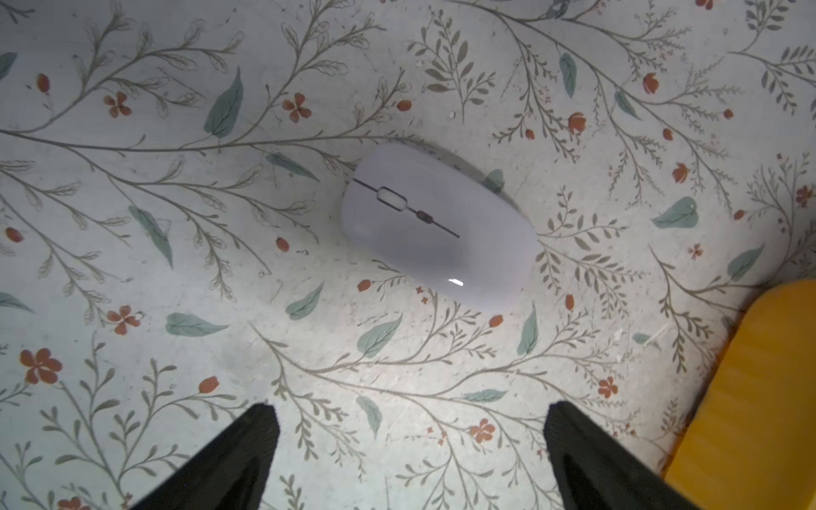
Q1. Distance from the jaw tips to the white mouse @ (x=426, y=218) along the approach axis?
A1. ~7 cm.

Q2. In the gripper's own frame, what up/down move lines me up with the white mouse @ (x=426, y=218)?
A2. Up 4 cm.

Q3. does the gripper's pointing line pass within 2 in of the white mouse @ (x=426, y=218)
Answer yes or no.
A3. Yes.

